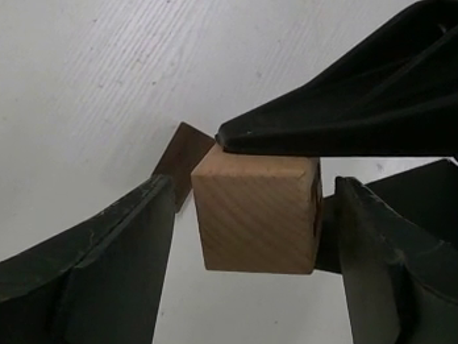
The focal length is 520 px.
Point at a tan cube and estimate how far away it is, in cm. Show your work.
Pixel: (257, 211)
Edge pixels: (253, 272), (258, 155)
Span in the image = √((258 - 253)² + (272 - 155)²) = 117 px
Real span ≈ 3.0 cm
Distance = focal length · real span / span in the image = 520 · 3.0 / 117 = 13.3 cm
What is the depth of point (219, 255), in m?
0.133
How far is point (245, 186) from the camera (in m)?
0.126
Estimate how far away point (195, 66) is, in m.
0.400
